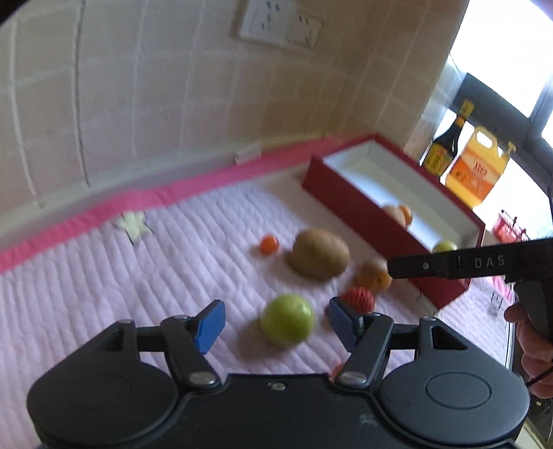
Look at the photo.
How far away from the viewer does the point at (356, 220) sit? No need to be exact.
roughly 37 centimeters
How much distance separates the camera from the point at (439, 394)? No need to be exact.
roughly 5 centimeters
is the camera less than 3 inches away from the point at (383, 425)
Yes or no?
yes
